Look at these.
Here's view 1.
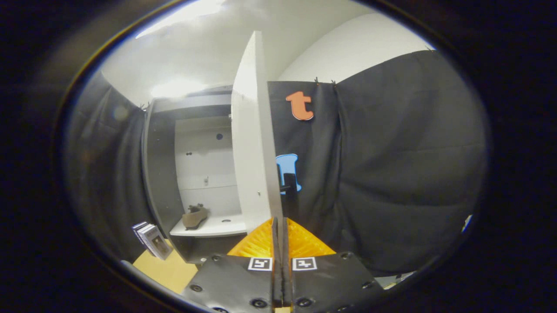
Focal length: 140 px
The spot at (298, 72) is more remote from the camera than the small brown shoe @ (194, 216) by one hundred twenty-eight centimetres.
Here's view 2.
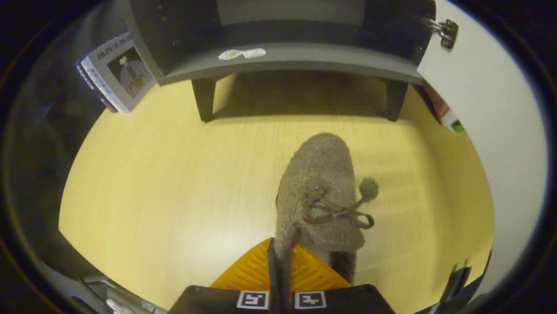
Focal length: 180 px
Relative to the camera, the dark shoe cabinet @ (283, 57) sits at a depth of eighteen centimetres.
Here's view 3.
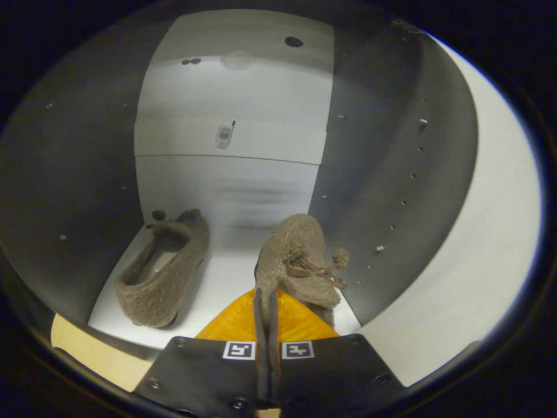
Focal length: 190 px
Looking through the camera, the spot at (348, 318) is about eighteen centimetres away.
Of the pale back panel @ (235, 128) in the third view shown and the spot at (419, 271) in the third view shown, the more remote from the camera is the pale back panel @ (235, 128) in the third view shown.
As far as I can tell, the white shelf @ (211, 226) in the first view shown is forty-six centimetres from the camera.
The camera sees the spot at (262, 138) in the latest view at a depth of thirty centimetres.
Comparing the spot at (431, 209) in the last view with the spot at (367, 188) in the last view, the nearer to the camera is the spot at (431, 209) in the last view.
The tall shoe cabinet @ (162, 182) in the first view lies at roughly forty-two centimetres from the camera.
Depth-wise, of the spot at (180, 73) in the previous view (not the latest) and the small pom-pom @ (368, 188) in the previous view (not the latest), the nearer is the spot at (180, 73) in the previous view (not the latest).
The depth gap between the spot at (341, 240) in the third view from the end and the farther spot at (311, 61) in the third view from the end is thirty-eight centimetres.
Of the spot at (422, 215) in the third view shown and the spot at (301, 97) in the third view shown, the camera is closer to the spot at (422, 215) in the third view shown.
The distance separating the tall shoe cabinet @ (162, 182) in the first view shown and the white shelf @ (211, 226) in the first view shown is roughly twenty-nine centimetres.
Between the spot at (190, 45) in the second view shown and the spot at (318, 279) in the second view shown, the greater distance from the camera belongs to the spot at (190, 45) in the second view shown.
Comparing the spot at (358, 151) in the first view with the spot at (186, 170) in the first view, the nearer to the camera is the spot at (186, 170) in the first view.
